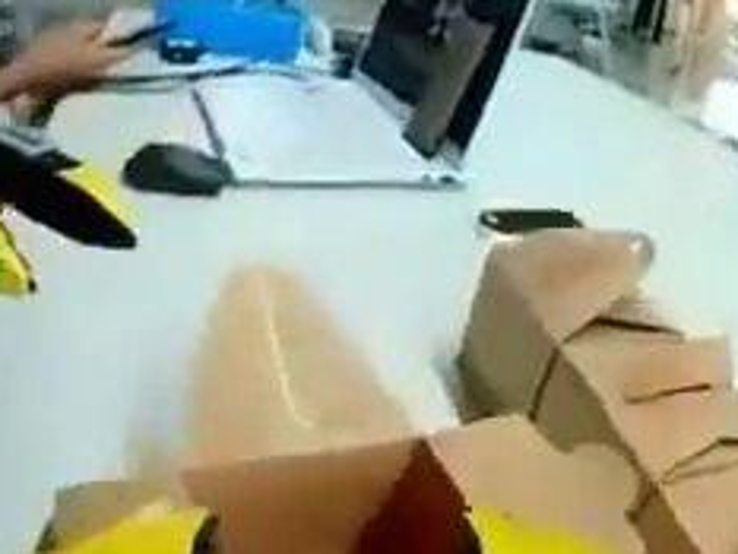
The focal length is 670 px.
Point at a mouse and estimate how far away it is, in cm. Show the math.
Pixel: (163, 169)
Opposite edges: (125, 169), (229, 169)
Size in pixels = 229 - 125 = 104 px
Actual size ≈ 9.9 cm
Depth = focal length * actual size / size in pixels = 670 * 9.9 / 104 = 63.8 cm
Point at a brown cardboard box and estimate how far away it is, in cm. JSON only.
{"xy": [365, 520], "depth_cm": 26.7}
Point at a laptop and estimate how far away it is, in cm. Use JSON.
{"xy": [394, 125], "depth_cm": 84.1}
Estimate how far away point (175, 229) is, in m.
0.55
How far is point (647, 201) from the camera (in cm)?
77.2
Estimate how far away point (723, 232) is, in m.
0.71
